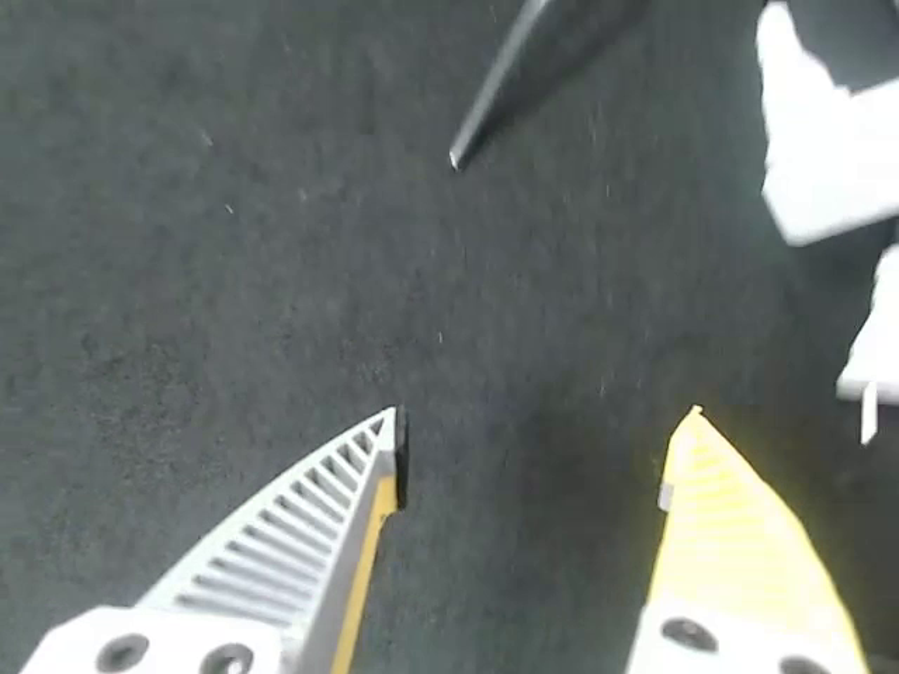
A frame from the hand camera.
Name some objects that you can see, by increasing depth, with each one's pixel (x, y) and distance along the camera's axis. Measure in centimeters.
white plastic object: [283, 579]; 8.4 cm
white plastic object: [832, 162]; 15.6 cm
white plastic object: [871, 371]; 16.0 cm
thin gray metal rod: [468, 125]; 18.7 cm

